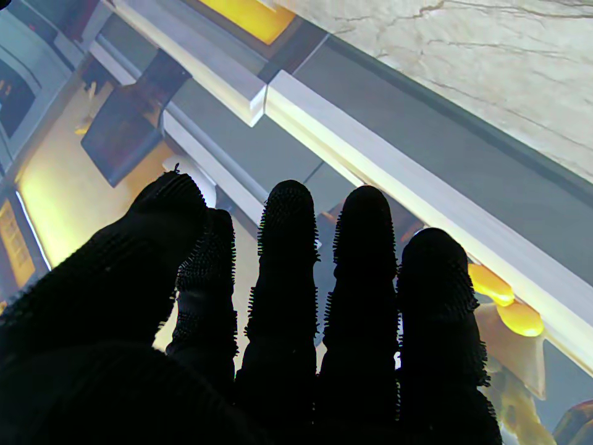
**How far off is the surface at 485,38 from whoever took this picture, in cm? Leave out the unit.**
29

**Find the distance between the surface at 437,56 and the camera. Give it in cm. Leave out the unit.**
37

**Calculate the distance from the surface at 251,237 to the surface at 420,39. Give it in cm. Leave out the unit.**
31

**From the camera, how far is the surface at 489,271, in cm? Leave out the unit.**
38

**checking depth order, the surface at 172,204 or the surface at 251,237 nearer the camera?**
surface at 172,204

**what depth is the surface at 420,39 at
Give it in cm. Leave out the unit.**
36

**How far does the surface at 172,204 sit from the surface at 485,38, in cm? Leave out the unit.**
32

